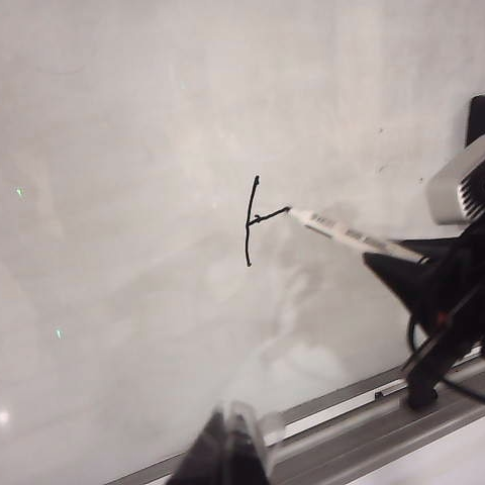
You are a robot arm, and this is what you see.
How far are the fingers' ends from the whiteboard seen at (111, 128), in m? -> About 0.259 metres.
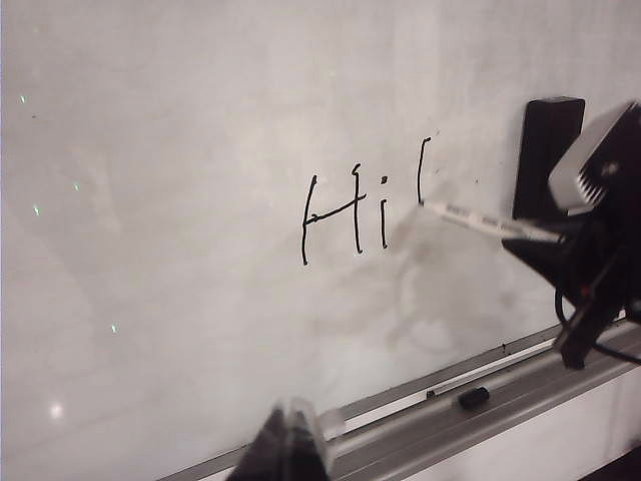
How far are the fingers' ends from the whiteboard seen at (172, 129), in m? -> About 0.259 metres.
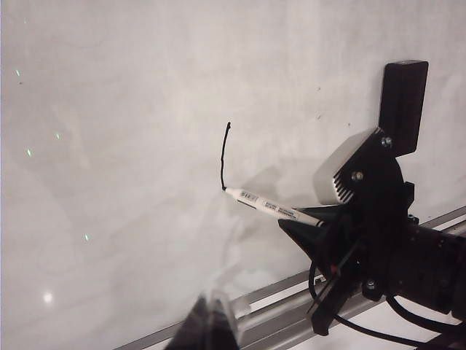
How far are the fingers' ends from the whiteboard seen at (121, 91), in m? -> About 0.257 metres.
